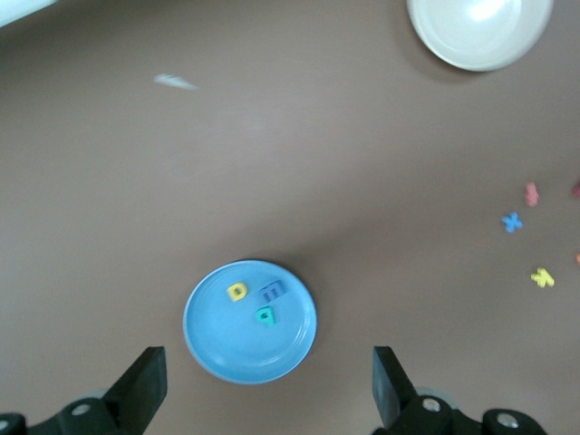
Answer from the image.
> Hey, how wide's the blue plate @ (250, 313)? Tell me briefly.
To fit around the blue plate @ (250, 313), the fingers should spread 0.197m.
